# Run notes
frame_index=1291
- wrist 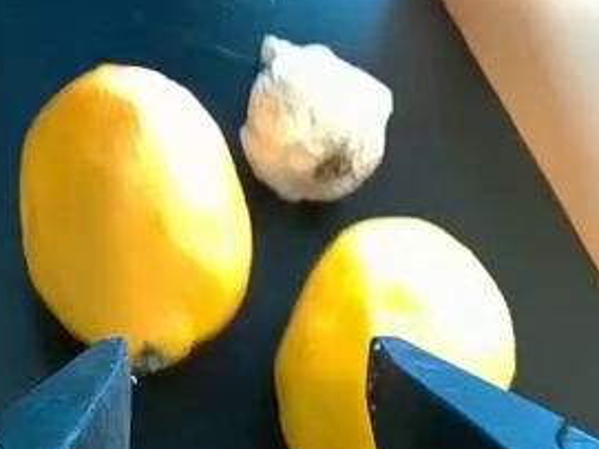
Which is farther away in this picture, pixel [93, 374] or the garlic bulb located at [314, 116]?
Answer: the garlic bulb located at [314, 116]
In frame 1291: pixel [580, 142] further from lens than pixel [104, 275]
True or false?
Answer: true
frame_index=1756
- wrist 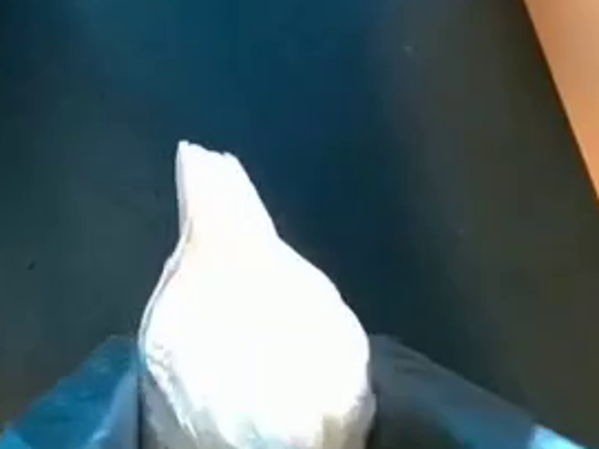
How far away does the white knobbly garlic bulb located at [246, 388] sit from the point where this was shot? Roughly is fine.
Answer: 9cm
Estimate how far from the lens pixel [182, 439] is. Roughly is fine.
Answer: 9cm
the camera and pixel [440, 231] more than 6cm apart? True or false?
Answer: true
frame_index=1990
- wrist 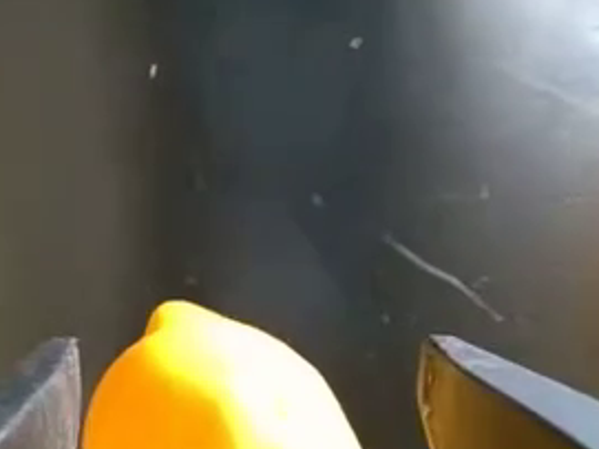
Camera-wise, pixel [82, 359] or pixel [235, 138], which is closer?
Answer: pixel [82, 359]
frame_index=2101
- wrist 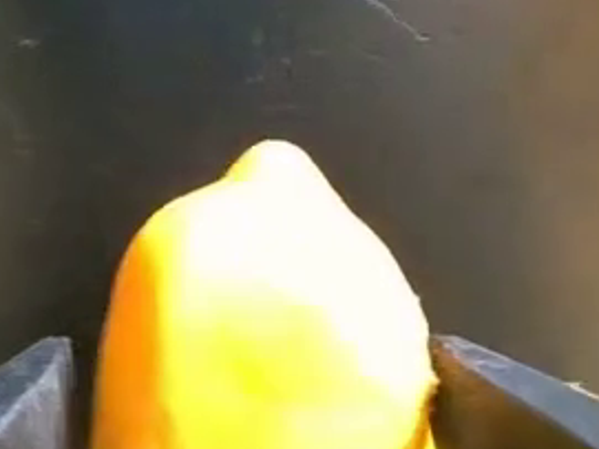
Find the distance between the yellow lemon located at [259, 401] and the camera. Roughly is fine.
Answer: 9cm
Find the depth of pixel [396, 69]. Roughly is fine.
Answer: 15cm
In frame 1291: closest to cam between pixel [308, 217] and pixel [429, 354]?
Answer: pixel [429, 354]
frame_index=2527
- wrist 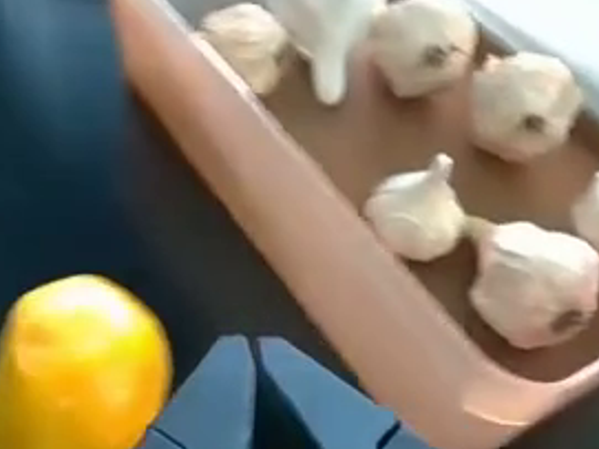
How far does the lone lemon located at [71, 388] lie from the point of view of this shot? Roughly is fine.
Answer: 18cm
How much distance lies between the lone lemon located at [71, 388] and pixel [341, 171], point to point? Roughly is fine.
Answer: 17cm
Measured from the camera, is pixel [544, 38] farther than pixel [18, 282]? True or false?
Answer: true
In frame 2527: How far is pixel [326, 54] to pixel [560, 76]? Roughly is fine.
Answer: 10cm
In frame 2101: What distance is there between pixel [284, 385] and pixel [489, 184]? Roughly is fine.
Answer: 8cm
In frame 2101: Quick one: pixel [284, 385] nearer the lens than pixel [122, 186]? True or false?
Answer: true
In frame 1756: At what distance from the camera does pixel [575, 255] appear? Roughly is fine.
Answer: 14cm
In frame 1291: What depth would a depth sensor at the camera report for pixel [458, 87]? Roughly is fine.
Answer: 26cm
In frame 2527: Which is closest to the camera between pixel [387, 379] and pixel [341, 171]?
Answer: pixel [387, 379]
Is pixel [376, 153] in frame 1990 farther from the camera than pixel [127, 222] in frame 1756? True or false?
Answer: true
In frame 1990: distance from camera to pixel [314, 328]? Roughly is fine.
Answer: 18cm
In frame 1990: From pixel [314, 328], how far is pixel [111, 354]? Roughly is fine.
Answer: 5cm
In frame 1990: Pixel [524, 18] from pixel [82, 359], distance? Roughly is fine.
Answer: 19cm
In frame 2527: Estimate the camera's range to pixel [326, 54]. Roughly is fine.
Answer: 34cm
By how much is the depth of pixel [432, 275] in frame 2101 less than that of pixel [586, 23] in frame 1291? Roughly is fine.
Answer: 7cm
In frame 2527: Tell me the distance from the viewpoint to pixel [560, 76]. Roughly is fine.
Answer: 32cm
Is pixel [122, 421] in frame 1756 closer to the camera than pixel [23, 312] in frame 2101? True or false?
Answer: true
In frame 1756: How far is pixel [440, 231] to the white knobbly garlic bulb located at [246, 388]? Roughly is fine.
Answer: 6cm
